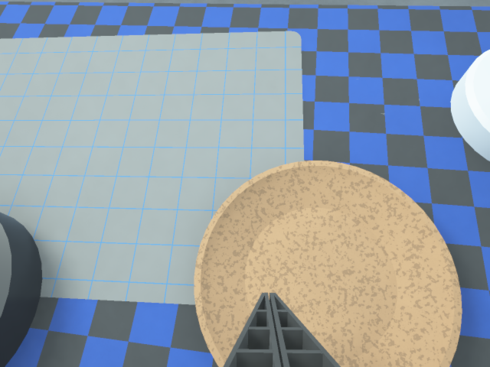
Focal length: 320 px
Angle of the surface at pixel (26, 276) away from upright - 0 deg
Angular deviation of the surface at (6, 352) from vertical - 0 deg
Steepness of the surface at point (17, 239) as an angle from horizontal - 90 deg
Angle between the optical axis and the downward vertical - 24 deg
